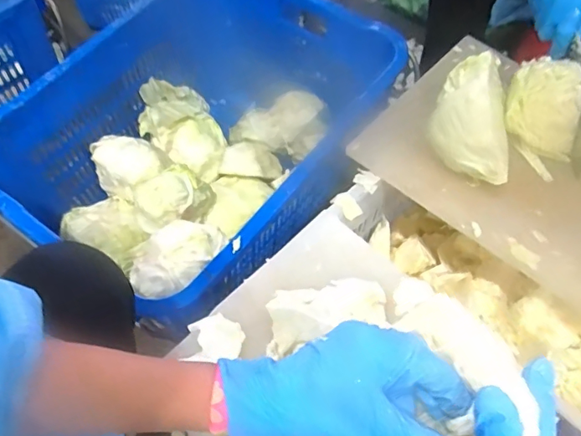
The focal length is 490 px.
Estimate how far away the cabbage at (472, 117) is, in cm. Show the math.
Endpoints: (486, 50), (495, 185)
Actual size ≈ 16.9 cm
Size in pixels = √((495 - 486)² + (185 - 50)²) = 135 px
Depth = focal length × actual size / size in pixels = 490 × 16.9 / 135 = 61.3 cm
